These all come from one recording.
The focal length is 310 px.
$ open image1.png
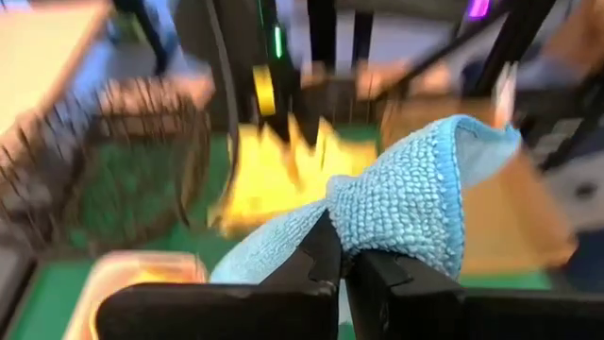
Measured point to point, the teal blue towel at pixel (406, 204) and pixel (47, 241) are 21.7 in apart.
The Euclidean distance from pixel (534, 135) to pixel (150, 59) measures 90.9 in.
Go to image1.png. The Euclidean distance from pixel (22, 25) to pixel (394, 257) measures 45.6 in.
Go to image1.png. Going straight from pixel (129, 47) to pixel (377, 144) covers 94.9 in.
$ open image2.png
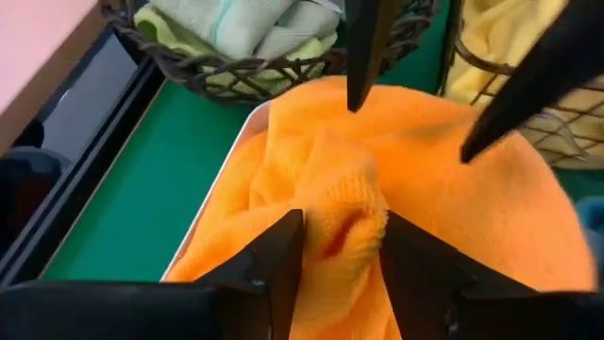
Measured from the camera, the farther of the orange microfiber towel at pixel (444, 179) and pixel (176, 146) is pixel (176, 146).
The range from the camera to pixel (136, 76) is 12.6 in.
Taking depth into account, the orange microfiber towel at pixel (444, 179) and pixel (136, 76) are 12.6 in apart.
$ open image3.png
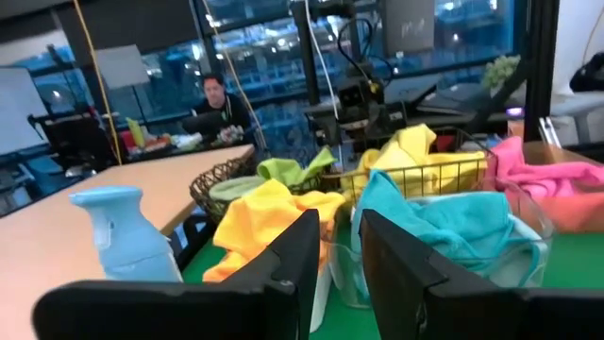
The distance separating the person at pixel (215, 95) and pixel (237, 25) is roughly 47.6 in.
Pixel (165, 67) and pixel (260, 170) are 135.0 in apart.
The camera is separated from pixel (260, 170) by 23.4 in.
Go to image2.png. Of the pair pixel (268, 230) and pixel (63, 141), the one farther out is pixel (63, 141).
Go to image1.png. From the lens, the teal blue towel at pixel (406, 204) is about 3.2 in away.
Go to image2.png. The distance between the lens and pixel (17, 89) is 12.4 in.
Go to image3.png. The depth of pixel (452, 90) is 47.5 in.
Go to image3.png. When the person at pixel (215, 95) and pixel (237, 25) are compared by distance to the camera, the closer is the person at pixel (215, 95).
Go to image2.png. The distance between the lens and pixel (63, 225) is 10.1 in.
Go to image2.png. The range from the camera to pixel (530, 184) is 5.4 in.
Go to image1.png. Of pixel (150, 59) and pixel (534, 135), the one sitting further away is pixel (150, 59).
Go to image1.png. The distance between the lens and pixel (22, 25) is 32.1 in.
